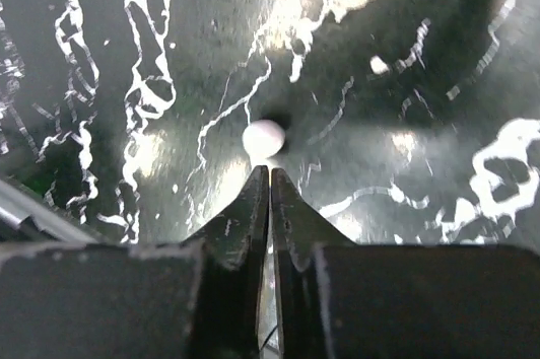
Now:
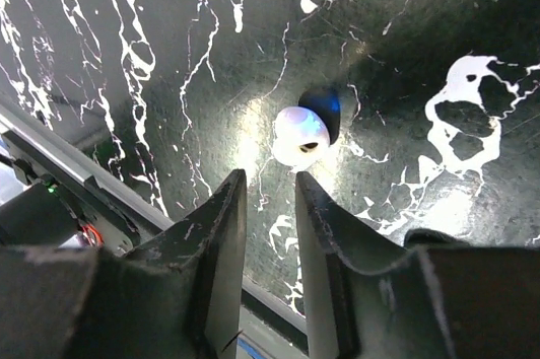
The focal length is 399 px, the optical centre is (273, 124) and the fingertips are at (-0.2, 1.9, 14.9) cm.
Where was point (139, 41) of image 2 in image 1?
[159, 77]
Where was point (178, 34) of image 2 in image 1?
[215, 76]
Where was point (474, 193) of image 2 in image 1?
[505, 235]
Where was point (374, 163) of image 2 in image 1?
[412, 206]
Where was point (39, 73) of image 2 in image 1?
out of view
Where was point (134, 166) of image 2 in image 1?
[107, 207]
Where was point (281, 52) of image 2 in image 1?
[337, 102]
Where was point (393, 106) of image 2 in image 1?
[443, 158]
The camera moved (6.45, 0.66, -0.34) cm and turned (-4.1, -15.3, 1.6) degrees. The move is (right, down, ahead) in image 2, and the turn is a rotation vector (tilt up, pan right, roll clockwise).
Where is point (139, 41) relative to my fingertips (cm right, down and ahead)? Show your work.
Match in image 1: (159, 77)
Lens distortion: small
Corrected for the turn = (159, 77) rotated by (4.1, 15.3, -1.6) degrees = (266, 52)
Shift in x = 266 - 139 = 127 px
Pixels from centre = 266 - 273 = -7 px
Depth = (focal length · move right - pixels from centre · move ahead) / shift = (399 · 6.45 - (-7) · (-0.34)) / 127 = (2573.55 - 2.38) / 127 = 2571.17 / 127 = 20.2 cm
Right of the camera = (x - centre x) · depth / focal length = (139 - 273) · 20.2 / 399 = -6.8 cm
Down from the camera = (y - centre y) · depth / focal length = (41 - 124) · 20.2 / 399 = -4.2 cm
From the fingertips = (right, down, depth) - fingertips = (-6.8, -4.2, 20.2) - (-0.2, 1.9, 14.9) = (-6.6, -6.1, 5.3) cm
Would closing now pinch that exact spot? no
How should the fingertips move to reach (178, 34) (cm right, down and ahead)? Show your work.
Match in image 1: (215, 76)
Lens distortion: small
Corrected for the turn = (215, 76) rotated by (4.1, 15.3, -1.6) degrees = (320, 47)
Shift in x = 320 - 178 = 142 px
Pixels from centre = 320 - 273 = 47 px
Depth = (focal length · move right - pixels from centre · move ahead) / shift = (399 · 6.45 - 47 · (-0.34)) / 142 = (2573.55 - (-15.98)) / 142 = 2589.53 / 142 = 18.2 cm
Right of the camera = (x - centre x) · depth / focal length = (178 - 273) · 18.2 / 399 = -4.3 cm
Down from the camera = (y - centre y) · depth / focal length = (34 - 124) · 18.2 / 399 = -4.1 cm
From the fingertips = (right, down, depth) - fingertips = (-4.3, -4.1, 18.2) - (-0.2, 1.9, 14.9) = (-4.1, -6.0, 3.3) cm
Would closing now pinch that exact spot? no
